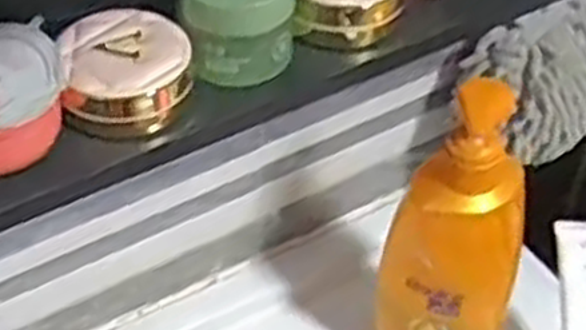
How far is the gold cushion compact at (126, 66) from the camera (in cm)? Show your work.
Edge pixels: (65, 68), (191, 68)
Physical span: about 6.7 cm
Apparent span = 191 - 65 = 126 px
Focal length: about 1010 px
Depth = focal length * physical span / apparent span = 1010 * 6.7 / 126 = 53.7 cm
